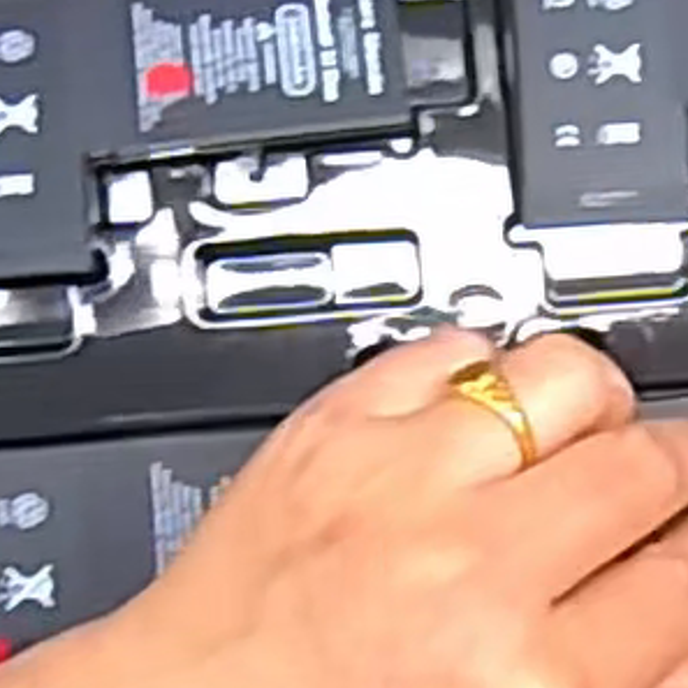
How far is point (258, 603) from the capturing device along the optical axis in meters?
0.24

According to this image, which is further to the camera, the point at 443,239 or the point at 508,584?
the point at 443,239

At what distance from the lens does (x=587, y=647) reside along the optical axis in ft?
0.76

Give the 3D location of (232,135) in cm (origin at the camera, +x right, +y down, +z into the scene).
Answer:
(-2.3, -4.4, 30.5)

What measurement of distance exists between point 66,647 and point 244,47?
12.6cm

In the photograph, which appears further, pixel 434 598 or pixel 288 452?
pixel 288 452

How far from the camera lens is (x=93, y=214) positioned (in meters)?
0.31

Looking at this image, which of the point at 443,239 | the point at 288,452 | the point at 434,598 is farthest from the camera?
the point at 443,239

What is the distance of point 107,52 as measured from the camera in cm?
30.8

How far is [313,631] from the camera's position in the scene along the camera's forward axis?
0.23 m

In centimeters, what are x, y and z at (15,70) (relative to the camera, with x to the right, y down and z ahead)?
(-6.9, -5.8, 31.0)

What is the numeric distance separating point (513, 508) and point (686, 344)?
3.15 inches

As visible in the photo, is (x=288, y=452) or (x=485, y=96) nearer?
(x=288, y=452)

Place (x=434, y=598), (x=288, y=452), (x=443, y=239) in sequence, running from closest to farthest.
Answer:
1. (x=434, y=598)
2. (x=288, y=452)
3. (x=443, y=239)

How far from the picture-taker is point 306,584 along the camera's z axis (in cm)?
23.7

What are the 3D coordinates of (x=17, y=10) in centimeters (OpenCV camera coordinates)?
(-6.9, -7.1, 31.2)

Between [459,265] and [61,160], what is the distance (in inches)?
3.36

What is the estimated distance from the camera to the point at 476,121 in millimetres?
302

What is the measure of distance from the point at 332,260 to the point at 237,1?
5.9 cm

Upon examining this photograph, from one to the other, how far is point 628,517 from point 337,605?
0.05 m

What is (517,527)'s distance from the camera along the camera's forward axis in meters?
0.23

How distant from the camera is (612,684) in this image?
0.774 ft

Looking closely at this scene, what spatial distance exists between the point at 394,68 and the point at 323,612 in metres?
0.12
